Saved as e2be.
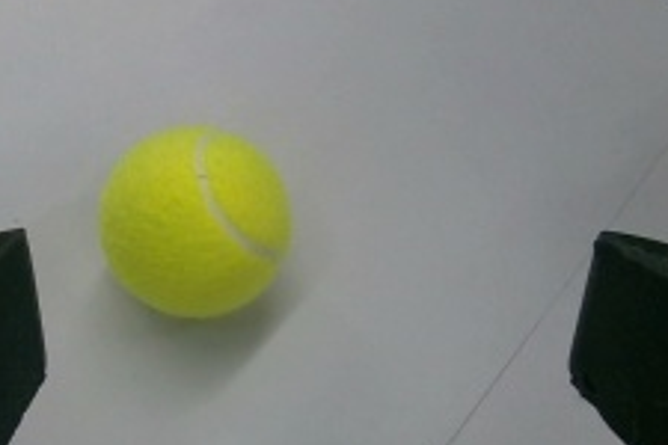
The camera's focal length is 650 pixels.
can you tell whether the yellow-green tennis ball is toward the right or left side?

Left

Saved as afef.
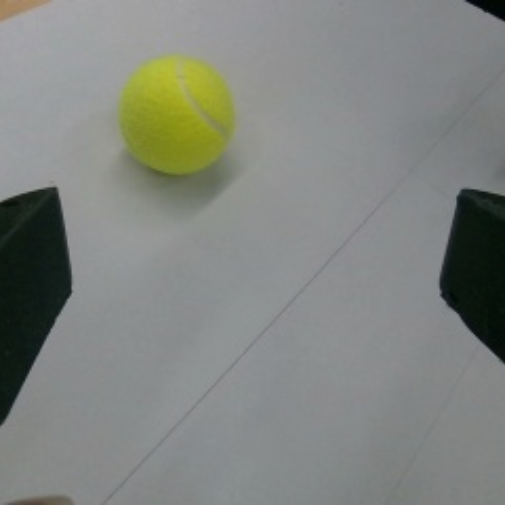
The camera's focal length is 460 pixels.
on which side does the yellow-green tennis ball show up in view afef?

Left

